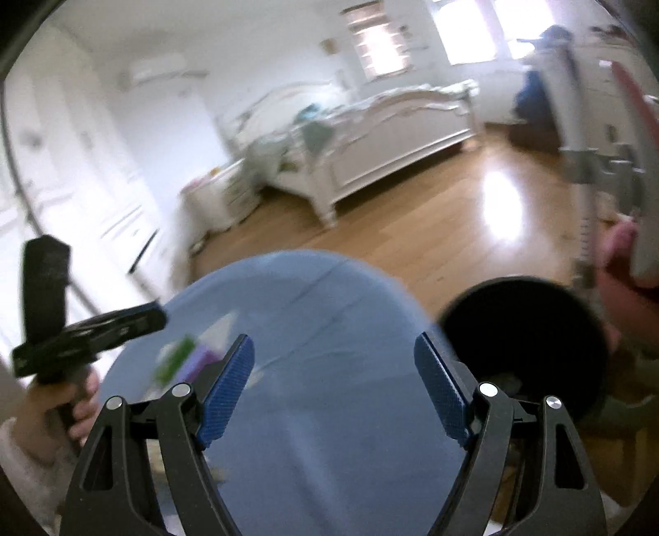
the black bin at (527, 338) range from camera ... 0.33 meters
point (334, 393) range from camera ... 0.19 meters
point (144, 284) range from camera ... 1.00 meters
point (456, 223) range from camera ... 1.22 meters
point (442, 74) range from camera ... 2.37 meters
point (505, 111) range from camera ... 2.02 meters
